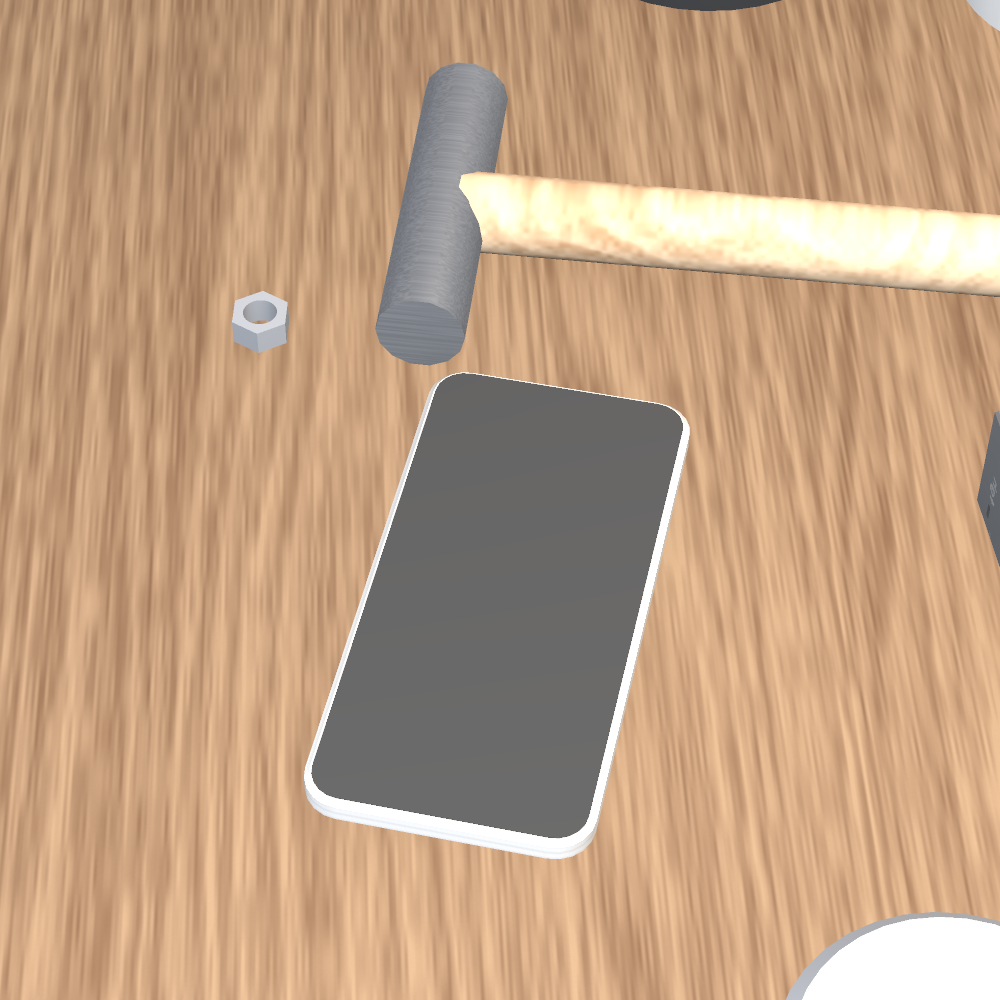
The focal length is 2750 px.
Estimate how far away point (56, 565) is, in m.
0.78
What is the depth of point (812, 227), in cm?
83.4
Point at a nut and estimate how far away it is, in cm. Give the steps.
Pixel: (256, 312)
Opposite edges: (232, 322), (288, 322)
Span in the image = 288 - 232 = 56 px
Real span ~ 1.7 cm
Distance = focal length * real span / span in the image = 2750 * 1.7 / 56 = 83.5 cm
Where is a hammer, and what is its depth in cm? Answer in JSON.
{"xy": [631, 227], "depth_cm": 83.8}
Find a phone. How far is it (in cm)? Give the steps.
Pixel: (502, 618)
Opposite edges: (367, 580), (640, 645)
Span in the image = sqrt((640 - 367)**2 + (645 - 580)**2) = 281 px
Real span ~ 7.8 cm
Distance = focal length * real span / span in the image = 2750 * 7.8 / 281 = 76.3 cm
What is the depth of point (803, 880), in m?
0.71
